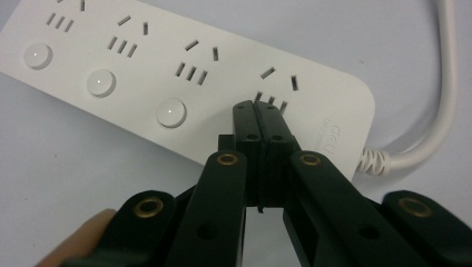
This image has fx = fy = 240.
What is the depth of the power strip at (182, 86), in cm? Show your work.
True size ≈ 6.8 cm
Opposite edges: (162, 145), (204, 24)
Size in the image = √((204 - 162)² + (145 - 24)²) = 128 px
Depth = focal length · true size / size in the image = 240 · 6.8 / 128 = 12.8 cm
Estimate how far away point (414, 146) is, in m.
0.14
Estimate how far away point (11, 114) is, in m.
0.16
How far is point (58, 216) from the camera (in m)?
0.14
